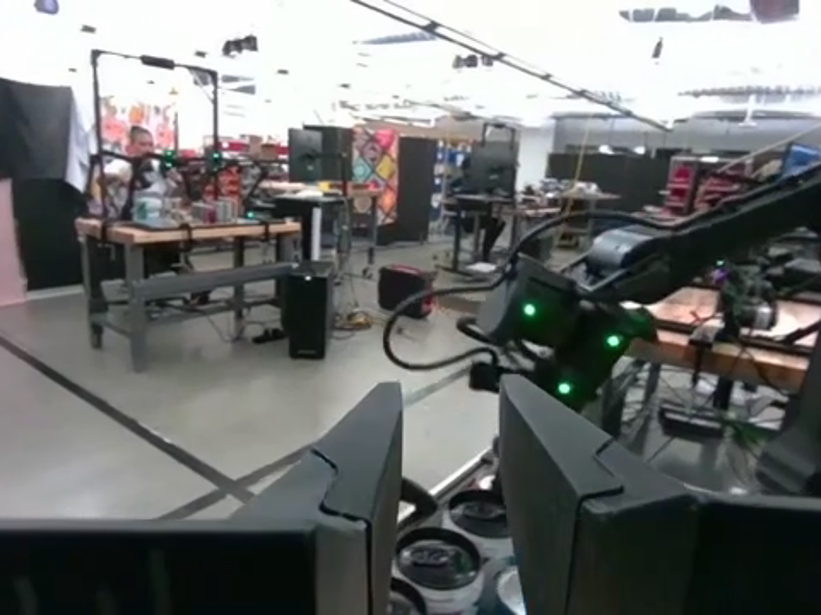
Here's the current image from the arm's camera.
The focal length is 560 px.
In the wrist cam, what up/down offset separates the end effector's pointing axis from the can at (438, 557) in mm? Roughly 201 mm down.
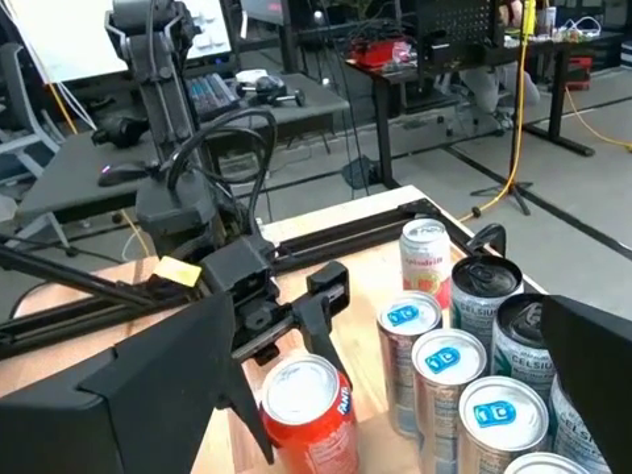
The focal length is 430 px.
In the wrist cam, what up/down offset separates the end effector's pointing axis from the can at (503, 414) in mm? Roughly 134 mm down.
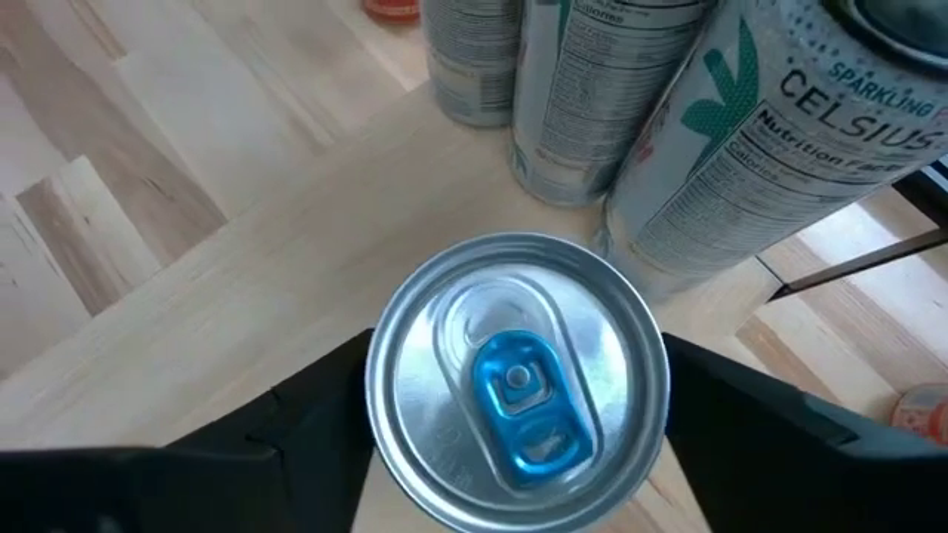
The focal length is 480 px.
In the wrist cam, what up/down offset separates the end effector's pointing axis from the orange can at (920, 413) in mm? Roughly 93 mm down.
